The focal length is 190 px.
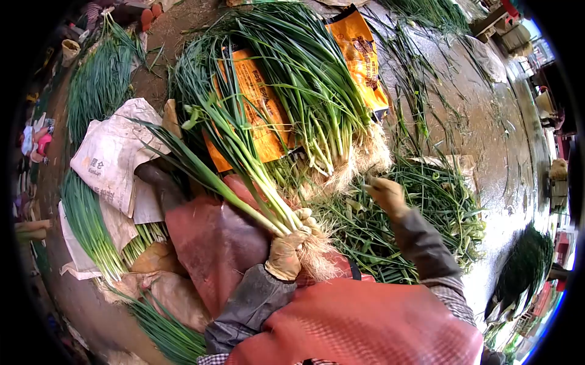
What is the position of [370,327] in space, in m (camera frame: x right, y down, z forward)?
(0.097, 0.192, 0.181)

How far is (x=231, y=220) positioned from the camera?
36.0 centimetres

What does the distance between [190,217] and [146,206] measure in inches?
17.08

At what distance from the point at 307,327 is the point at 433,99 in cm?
119.5

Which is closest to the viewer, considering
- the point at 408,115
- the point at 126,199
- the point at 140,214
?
the point at 126,199

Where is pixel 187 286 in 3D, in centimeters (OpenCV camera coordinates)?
(-44.5, 41.5, 57.8)

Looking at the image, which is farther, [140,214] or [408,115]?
[408,115]

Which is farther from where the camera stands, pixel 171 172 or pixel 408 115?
pixel 408 115

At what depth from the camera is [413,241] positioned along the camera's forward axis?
0.356 meters

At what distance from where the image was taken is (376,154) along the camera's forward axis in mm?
609

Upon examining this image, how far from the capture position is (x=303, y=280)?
0.373 meters

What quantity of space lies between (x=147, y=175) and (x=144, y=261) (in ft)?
1.256

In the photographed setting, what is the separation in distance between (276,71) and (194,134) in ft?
1.174

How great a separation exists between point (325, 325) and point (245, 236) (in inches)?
8.89

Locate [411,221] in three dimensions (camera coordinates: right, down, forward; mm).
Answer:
(263, 88, 370)

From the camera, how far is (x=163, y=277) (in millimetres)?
573

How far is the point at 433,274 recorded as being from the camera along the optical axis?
282 millimetres

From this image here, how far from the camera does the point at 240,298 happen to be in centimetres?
30.4

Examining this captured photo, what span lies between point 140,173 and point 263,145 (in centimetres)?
50.8

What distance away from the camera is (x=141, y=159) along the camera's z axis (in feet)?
1.713

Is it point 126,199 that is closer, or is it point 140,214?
point 126,199

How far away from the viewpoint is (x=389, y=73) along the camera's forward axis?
77.6 centimetres

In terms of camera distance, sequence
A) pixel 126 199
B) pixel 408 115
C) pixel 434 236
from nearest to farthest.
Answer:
pixel 434 236, pixel 126 199, pixel 408 115
